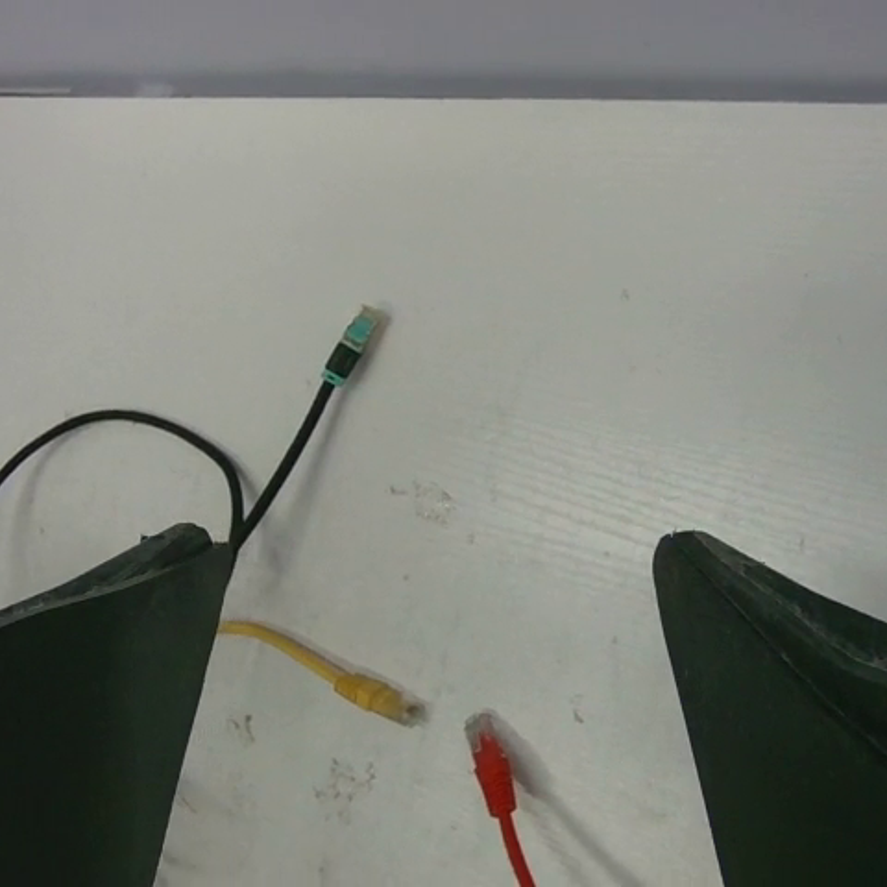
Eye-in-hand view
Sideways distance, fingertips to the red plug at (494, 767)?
right by 2.1 centimetres

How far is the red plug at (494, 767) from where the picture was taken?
33.8 centimetres

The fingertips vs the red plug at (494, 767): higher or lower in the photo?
higher

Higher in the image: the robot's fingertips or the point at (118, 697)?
the robot's fingertips

